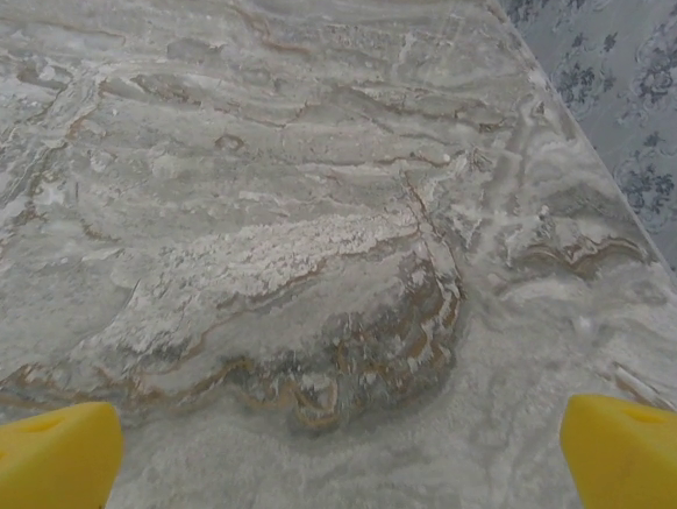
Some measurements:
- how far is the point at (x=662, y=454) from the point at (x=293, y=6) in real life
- 13.0 in
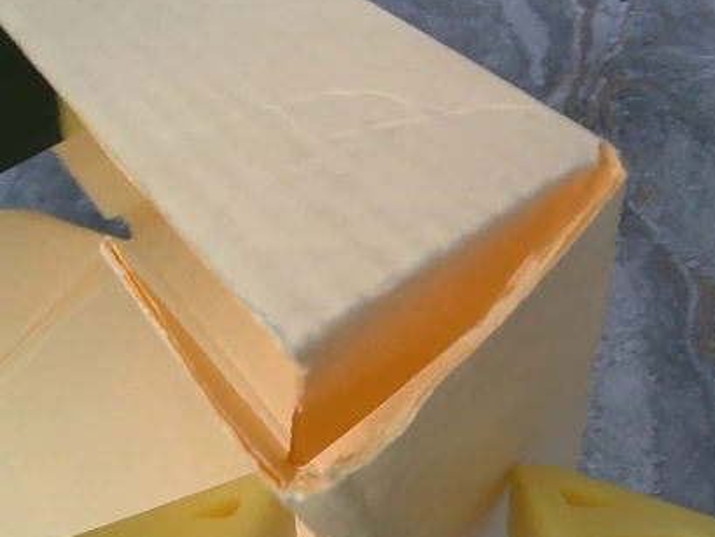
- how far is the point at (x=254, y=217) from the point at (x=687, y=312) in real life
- 5.9 in
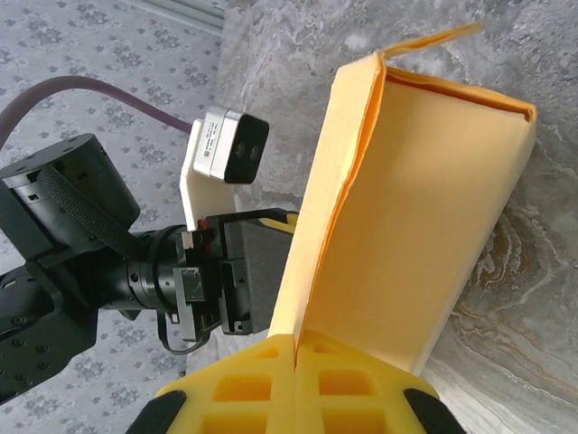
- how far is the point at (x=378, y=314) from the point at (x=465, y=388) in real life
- 4.4 in
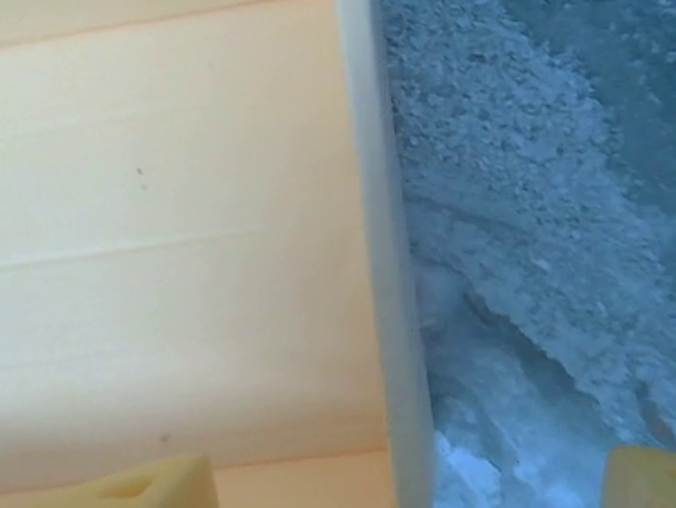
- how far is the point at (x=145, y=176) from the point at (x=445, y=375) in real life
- 3.1 in
